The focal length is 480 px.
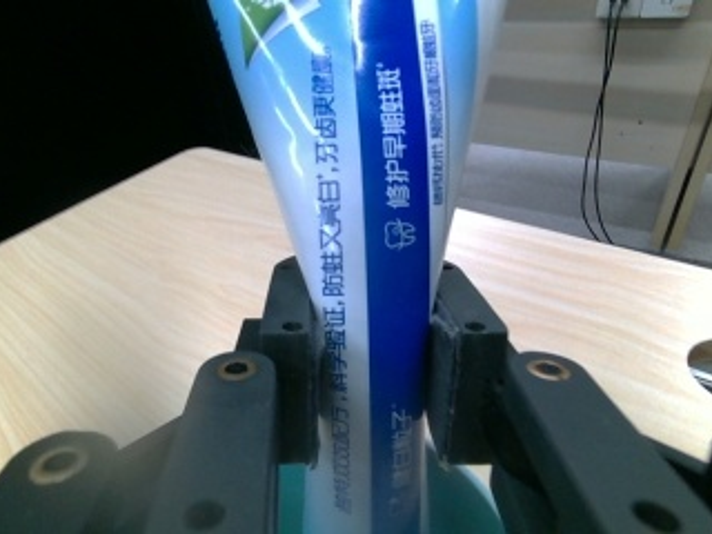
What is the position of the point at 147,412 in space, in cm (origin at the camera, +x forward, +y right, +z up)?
(26.4, -11.8, -8.3)

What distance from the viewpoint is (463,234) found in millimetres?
378

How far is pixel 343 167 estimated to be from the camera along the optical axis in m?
0.08

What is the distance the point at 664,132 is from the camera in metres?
1.22

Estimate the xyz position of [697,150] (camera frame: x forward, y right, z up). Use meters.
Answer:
(1.208, 0.808, 0.278)

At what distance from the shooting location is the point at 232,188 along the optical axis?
48.6 cm

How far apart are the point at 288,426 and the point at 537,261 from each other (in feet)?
0.98

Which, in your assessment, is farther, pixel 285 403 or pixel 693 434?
pixel 693 434

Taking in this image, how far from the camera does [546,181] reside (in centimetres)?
149.1

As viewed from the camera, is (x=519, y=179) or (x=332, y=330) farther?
(x=519, y=179)

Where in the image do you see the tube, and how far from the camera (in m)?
[372,223], 0.081 m

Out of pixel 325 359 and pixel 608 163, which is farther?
pixel 608 163

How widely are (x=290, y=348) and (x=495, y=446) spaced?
3.6cm

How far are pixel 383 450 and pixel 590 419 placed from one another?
3.8 centimetres

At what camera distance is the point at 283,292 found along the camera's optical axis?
0.295 feet

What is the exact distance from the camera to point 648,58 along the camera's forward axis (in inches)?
44.71

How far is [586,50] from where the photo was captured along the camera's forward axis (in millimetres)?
1179

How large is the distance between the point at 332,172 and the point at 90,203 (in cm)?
50.1
